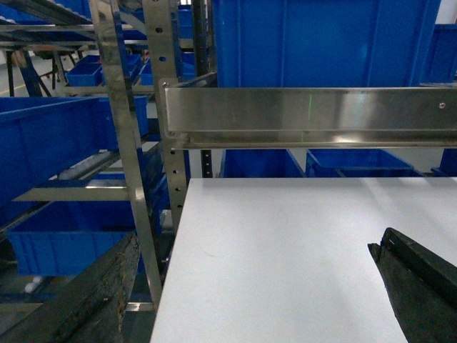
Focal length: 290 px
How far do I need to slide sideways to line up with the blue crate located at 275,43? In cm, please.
5.3 right
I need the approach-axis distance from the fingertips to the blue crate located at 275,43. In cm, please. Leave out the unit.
39.7
